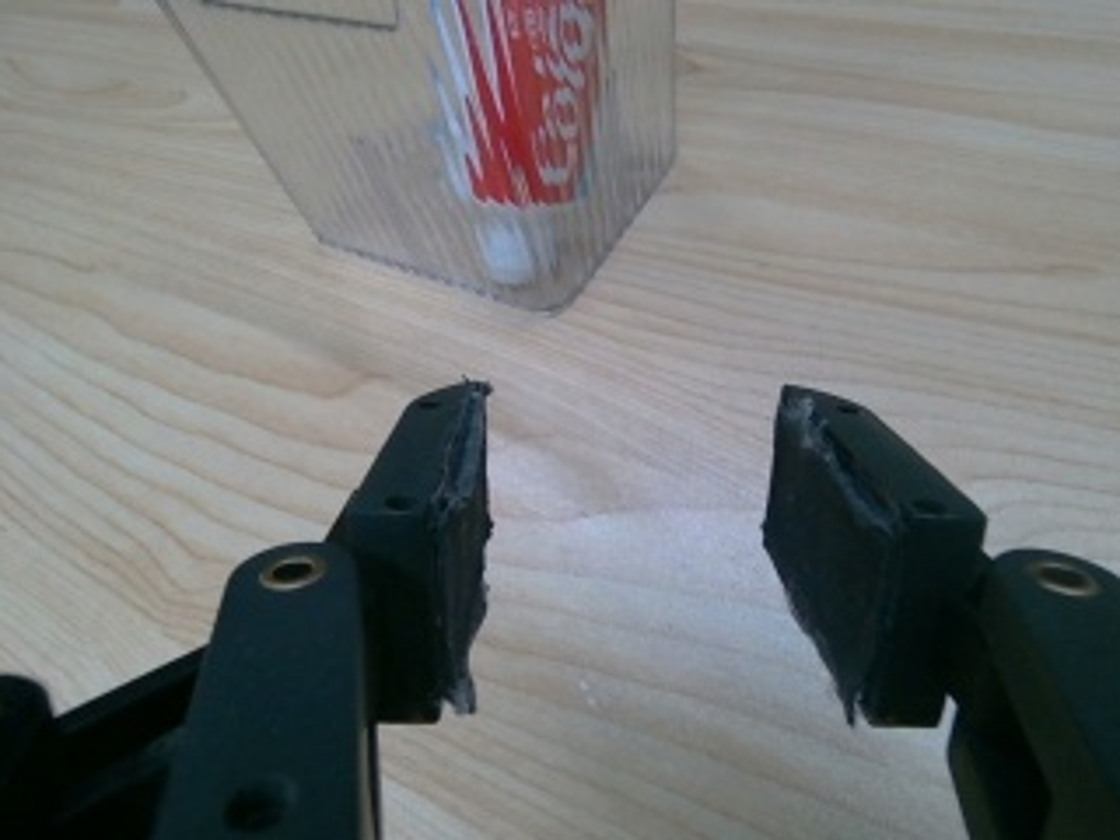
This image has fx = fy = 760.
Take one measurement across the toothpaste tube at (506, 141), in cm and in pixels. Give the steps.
True size ≈ 3.7 cm
Edges: (442, 141), (593, 141)
Size in the image = 593 - 442 = 151 px
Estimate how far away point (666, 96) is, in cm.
21.9
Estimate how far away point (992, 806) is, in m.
0.066
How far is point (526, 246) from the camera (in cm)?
19.5
